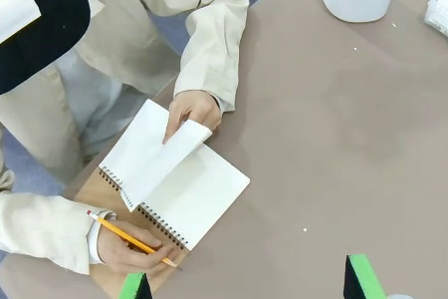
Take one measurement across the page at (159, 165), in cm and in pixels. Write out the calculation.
Physical span ≈ 15.1 cm
Opposite edges: (125, 198), (202, 126)
Span in pixels = √((202 - 125)² + (198 - 126)²) = 105 px
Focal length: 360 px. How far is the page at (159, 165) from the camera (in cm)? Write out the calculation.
Depth = focal length × physical span / span in pixels = 360 × 15.1 / 105 = 51.8 cm
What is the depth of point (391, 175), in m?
0.519
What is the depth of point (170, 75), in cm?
75.8
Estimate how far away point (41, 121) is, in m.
0.577
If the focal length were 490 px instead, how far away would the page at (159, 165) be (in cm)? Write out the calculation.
Depth = focal length × physical span / span in pixels = 490 × 15.1 / 105 = 70.5 cm
